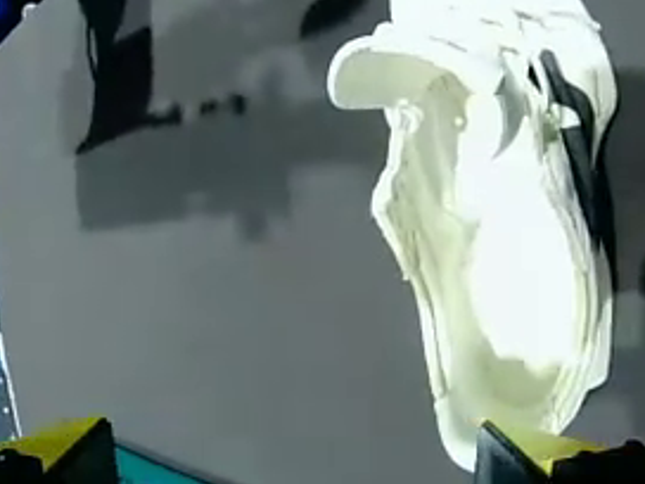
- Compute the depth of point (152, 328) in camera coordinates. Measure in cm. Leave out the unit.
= 46.9
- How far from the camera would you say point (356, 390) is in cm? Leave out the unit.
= 34.1
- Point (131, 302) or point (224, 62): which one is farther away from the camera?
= point (131, 302)
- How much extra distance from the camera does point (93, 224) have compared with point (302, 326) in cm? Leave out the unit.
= 15.7
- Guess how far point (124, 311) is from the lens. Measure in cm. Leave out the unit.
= 49.7
